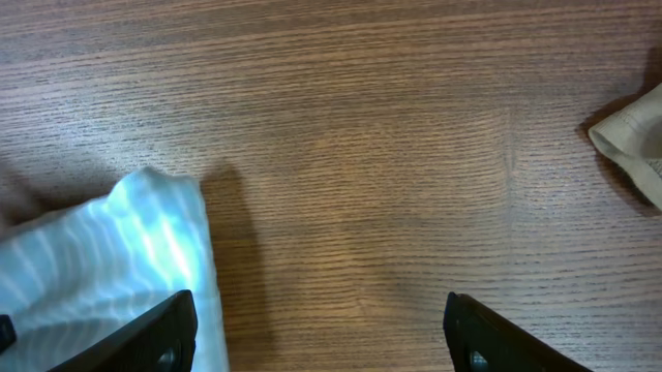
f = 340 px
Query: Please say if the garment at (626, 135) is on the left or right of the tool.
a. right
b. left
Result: a
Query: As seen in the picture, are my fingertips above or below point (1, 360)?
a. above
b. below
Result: a
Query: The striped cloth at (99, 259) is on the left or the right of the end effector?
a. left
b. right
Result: a
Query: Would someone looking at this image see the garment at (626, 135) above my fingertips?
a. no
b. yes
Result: b
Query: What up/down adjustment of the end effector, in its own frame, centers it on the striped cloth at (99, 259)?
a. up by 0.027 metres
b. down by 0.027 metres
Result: b
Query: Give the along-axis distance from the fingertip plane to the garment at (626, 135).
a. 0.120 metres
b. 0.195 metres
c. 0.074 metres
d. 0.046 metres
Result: c
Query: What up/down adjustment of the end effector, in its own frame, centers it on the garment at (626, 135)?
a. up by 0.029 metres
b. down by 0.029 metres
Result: a
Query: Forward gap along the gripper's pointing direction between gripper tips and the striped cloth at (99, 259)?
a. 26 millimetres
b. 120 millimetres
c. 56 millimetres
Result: c
